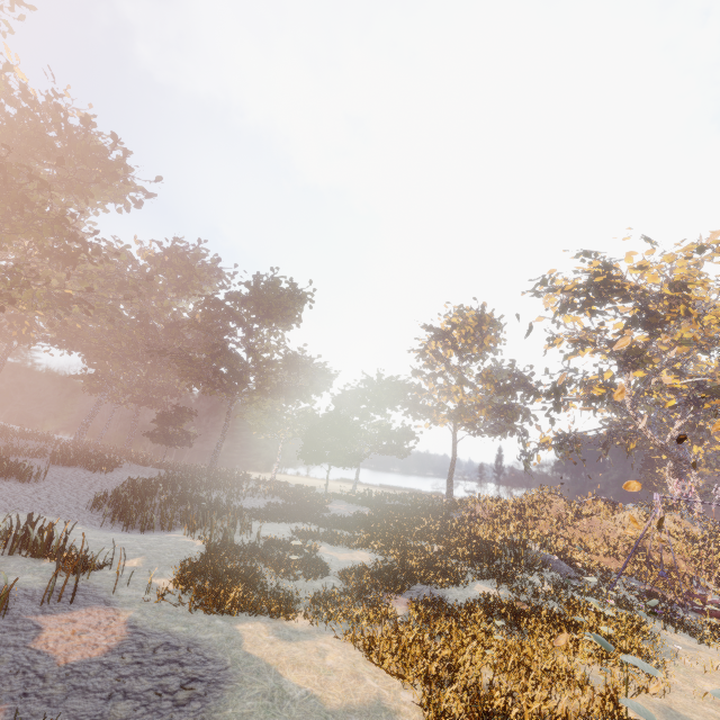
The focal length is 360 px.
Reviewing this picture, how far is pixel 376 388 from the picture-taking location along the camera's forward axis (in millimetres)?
56844

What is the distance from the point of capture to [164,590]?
10.3 meters

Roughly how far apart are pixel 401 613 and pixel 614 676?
240 inches

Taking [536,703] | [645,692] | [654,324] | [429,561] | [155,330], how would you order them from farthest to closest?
[155,330] > [654,324] > [429,561] > [645,692] > [536,703]

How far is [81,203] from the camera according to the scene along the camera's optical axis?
4416 cm

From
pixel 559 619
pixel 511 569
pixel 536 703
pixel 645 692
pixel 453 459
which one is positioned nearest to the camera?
pixel 536 703

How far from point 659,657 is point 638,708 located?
9.29 metres

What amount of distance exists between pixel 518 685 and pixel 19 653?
10941 mm

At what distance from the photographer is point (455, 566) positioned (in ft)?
58.9

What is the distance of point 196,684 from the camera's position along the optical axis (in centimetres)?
709

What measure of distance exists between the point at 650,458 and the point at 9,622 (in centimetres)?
8081

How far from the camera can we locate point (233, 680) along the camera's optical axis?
7387 mm

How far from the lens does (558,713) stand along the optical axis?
290 inches

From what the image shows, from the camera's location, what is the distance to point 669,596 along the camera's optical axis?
23688 millimetres

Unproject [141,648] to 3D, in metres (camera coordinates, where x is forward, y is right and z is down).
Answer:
(7.98, -4.85, 6.39)

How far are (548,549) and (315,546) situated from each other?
66.3 feet

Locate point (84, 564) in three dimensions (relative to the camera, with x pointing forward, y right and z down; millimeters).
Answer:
(11539, -8817, 6545)

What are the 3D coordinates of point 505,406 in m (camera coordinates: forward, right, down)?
(54.09, 21.89, 7.02)

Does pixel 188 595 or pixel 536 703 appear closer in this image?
pixel 536 703

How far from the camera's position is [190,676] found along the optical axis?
23.9 feet

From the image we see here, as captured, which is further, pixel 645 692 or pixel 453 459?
pixel 453 459

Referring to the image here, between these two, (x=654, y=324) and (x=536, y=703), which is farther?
(x=654, y=324)

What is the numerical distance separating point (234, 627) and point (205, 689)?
2.60 meters
